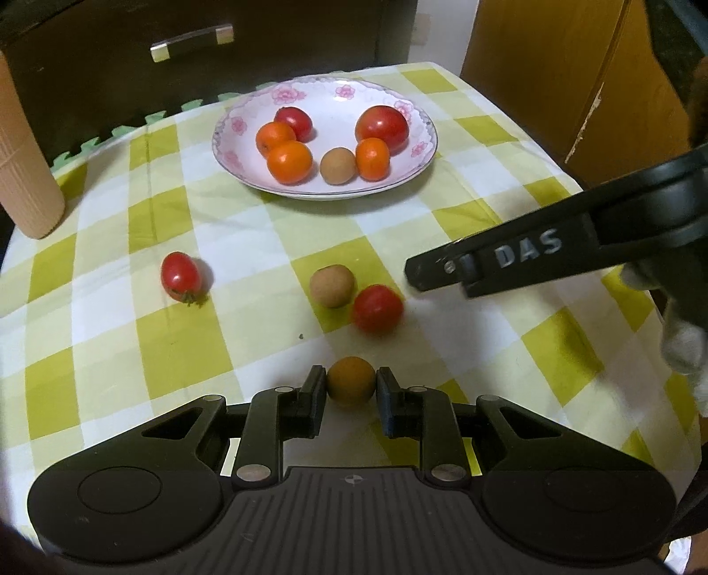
depth reading for pixel (x=552, y=55): 50 cm
distance from camera to pixel (x=305, y=186): 24 cm
pixel (x=546, y=164) z distance from camera: 29 cm
pixel (x=312, y=135) distance from lens: 27 cm
